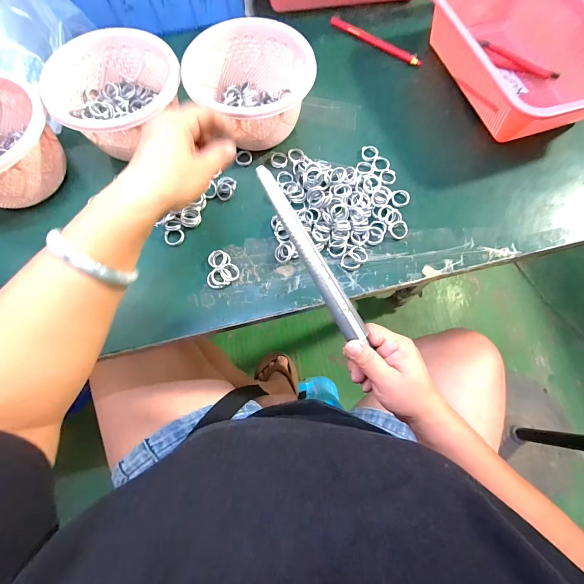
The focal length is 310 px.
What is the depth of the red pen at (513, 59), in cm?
45.1
